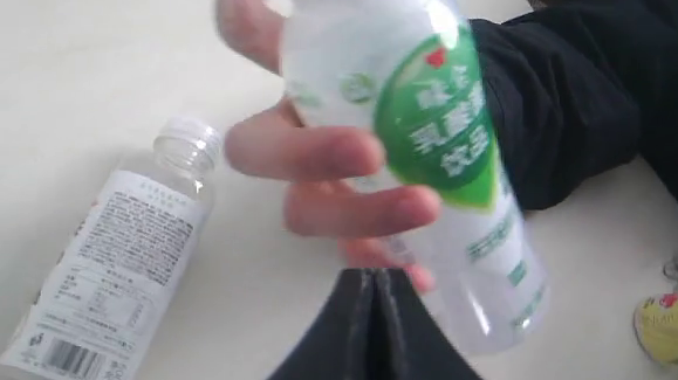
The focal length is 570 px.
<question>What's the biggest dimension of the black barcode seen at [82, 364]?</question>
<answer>2.5 cm</answer>
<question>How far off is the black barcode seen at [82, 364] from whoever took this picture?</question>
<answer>27.9 cm</answer>
